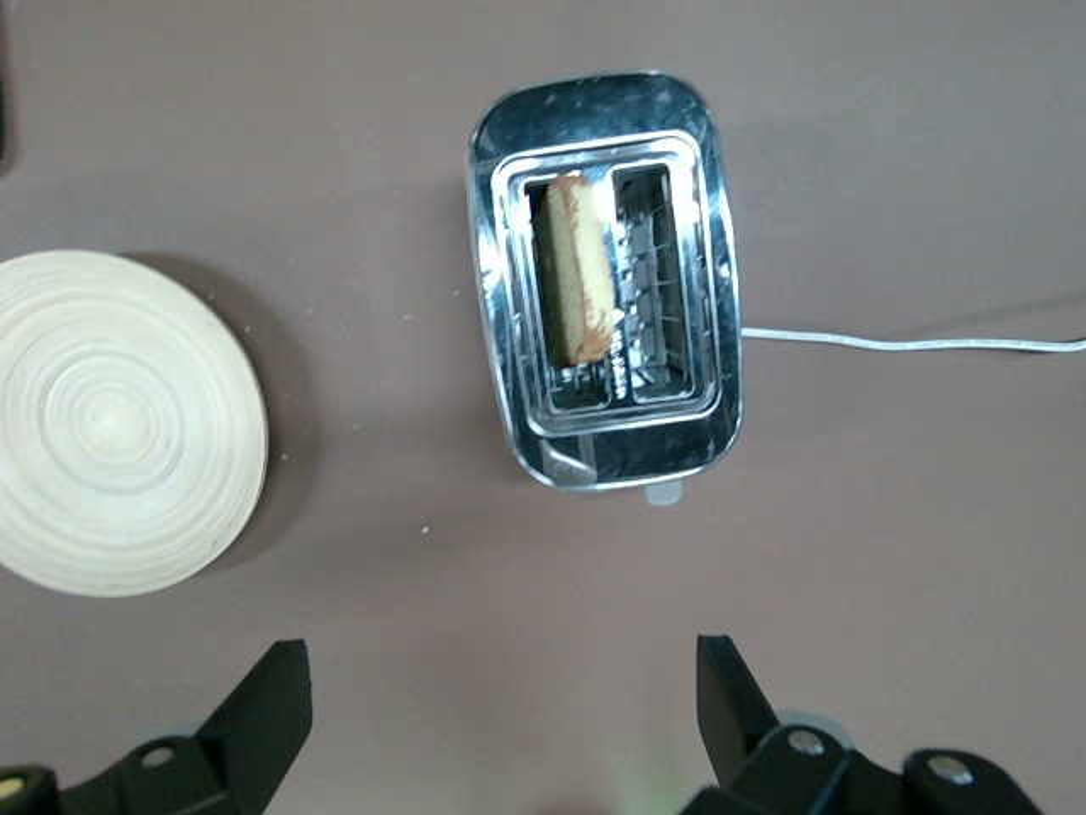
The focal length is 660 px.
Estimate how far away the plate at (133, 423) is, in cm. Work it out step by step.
Physical span: about 30.0 cm
Edges: (134, 262), (134, 593)
Span in pixels = 593 - 262 = 331 px
Distance = focal length * physical span / span in pixels = 660 * 30.0 / 331 = 59.8 cm
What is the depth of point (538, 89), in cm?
37.8
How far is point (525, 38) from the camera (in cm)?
53.9
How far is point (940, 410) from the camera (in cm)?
58.5
